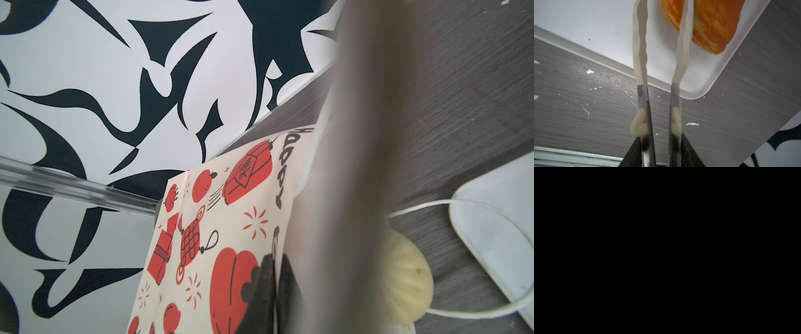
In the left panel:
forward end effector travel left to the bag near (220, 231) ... 4.1 centimetres.
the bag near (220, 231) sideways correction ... 3.8 centimetres to the left.
